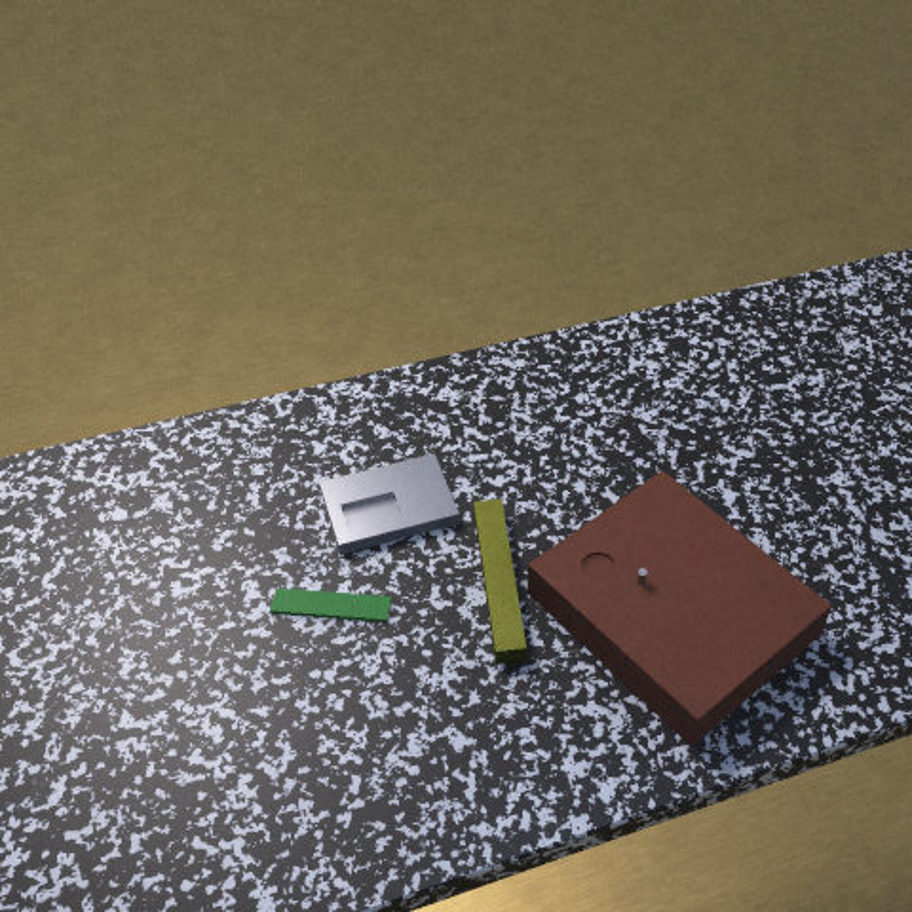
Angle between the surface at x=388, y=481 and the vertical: 90 deg
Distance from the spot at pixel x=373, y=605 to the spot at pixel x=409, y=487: 12.9cm
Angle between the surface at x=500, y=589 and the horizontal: 0 deg
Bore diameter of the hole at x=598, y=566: 3.0cm
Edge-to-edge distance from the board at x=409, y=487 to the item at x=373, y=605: 4.4cm
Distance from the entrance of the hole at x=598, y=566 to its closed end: 0.4cm
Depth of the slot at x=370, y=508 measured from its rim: 0.7cm
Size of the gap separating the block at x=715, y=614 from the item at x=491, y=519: 1.1cm
